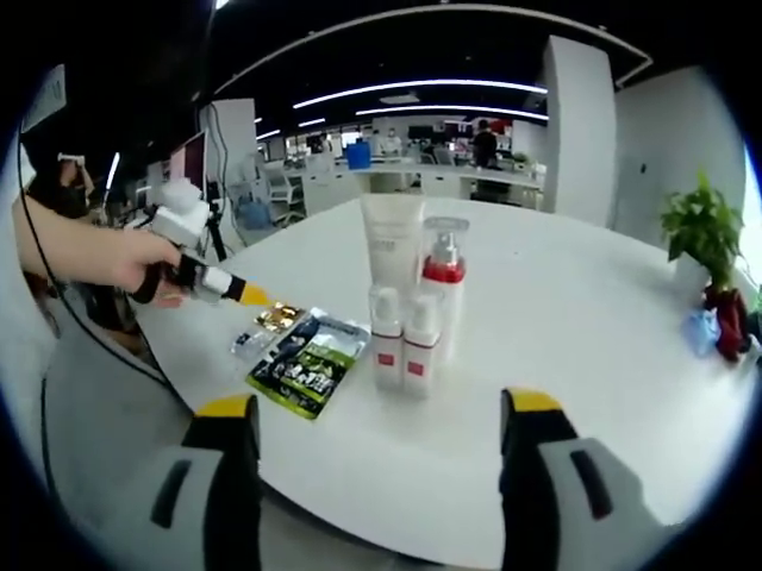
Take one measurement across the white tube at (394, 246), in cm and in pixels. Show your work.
Actual size ~ 5.0 cm
Edges: (368, 246), (420, 246)
Size in pixels = 420 - 368 = 52 px
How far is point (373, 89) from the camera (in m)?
3.951
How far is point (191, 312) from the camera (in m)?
0.390
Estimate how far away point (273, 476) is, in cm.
16.0
